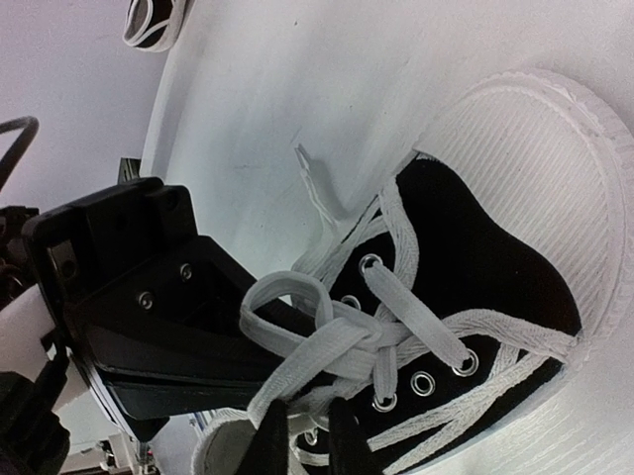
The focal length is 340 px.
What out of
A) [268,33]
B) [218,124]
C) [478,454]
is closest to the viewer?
[478,454]

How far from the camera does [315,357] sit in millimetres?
86

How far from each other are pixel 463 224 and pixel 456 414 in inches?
2.26

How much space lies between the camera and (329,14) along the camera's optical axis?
186mm

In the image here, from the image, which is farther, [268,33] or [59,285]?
[268,33]

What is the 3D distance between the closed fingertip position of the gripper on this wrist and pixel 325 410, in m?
0.003

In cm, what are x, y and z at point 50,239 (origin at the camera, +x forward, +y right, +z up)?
(9.2, -8.8, -0.1)

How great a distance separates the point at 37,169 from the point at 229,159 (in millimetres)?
467

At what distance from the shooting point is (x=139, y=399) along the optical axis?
99 mm

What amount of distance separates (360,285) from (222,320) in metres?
0.06

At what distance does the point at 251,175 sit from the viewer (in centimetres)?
25.9

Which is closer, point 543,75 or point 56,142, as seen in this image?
point 543,75

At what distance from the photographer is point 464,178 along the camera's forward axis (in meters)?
0.09

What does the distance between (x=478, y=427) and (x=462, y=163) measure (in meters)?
0.08

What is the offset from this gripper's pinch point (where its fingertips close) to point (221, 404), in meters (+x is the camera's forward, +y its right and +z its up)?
(0.002, -0.030, -0.001)

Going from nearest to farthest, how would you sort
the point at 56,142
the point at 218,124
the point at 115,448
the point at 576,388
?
1. the point at 576,388
2. the point at 218,124
3. the point at 56,142
4. the point at 115,448

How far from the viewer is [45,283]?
94mm

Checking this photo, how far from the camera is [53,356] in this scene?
0.336 ft

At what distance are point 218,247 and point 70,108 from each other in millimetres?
522

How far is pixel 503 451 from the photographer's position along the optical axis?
0.11 metres

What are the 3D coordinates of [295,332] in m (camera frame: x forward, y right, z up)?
(0.103, -0.004, -0.029)

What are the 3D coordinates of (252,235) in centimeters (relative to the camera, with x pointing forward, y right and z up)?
(26.0, -4.4, 0.2)

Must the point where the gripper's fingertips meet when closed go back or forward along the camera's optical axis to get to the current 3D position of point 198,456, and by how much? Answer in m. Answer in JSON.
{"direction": "forward", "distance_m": 0.055}

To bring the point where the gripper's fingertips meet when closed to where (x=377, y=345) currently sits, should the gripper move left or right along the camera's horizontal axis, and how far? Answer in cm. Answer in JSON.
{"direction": "right", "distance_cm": 1.8}

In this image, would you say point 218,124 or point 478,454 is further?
point 218,124

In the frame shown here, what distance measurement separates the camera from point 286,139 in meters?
0.22
